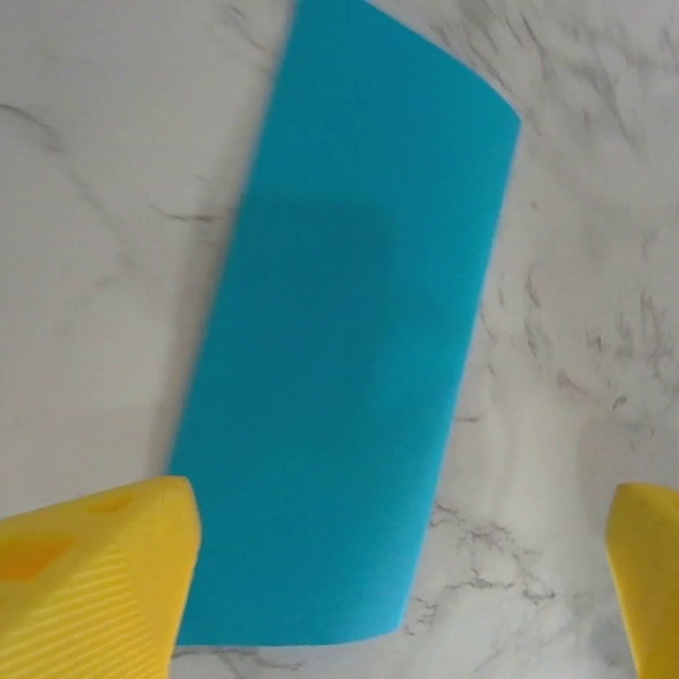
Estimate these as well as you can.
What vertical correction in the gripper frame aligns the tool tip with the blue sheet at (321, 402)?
down: 1.1 inches
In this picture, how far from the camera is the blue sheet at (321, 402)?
6.7 inches
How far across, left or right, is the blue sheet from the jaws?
left: 1.0 inches
